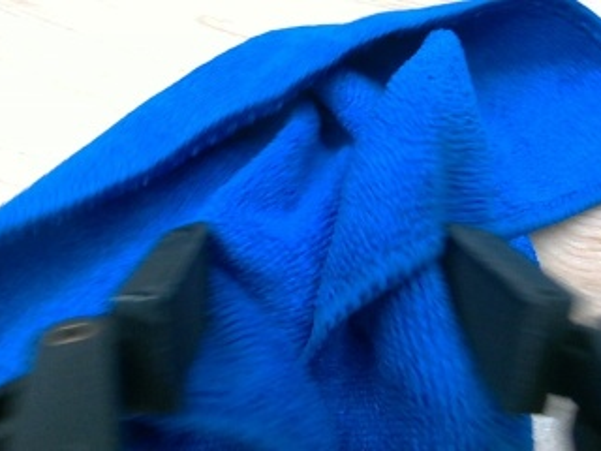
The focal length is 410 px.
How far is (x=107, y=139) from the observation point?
4.72 inches

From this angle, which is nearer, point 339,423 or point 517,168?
point 339,423

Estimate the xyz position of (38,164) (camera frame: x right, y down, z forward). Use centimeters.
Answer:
(-9.5, -2.2, 14.5)

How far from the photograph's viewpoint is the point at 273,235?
0.329 ft

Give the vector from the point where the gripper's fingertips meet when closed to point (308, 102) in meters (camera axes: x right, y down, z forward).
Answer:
(-0.003, -0.045, 0.015)

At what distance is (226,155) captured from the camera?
123 mm

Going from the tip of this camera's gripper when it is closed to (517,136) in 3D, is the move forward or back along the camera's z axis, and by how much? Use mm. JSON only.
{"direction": "forward", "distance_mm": 19}

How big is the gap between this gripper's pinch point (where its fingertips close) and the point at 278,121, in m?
0.04

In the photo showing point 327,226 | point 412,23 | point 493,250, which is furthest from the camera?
point 412,23

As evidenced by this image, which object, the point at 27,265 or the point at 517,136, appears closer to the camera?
the point at 27,265

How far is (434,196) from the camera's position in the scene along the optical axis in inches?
3.66

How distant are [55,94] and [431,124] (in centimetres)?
14.8

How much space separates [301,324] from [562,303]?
0.05 m

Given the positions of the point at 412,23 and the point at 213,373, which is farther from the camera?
the point at 412,23

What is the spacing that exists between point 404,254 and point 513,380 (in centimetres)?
3.0

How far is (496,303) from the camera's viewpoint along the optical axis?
72 millimetres

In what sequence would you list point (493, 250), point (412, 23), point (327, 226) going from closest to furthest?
1. point (493, 250)
2. point (327, 226)
3. point (412, 23)

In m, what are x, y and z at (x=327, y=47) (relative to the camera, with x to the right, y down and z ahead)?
(0.008, -0.054, 0.124)

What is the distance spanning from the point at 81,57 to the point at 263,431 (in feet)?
0.55

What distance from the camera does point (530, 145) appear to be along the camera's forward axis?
128mm

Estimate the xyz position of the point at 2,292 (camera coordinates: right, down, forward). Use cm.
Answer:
(-7.6, 1.7, 10.1)

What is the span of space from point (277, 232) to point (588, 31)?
13.4 cm

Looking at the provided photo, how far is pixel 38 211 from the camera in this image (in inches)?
3.88

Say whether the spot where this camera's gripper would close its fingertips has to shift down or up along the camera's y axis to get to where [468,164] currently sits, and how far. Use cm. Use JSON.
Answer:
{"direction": "up", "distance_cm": 2.1}

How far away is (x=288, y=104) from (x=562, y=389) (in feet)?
0.33

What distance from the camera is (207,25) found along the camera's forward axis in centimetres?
17.9

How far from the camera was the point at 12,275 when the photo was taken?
0.333ft
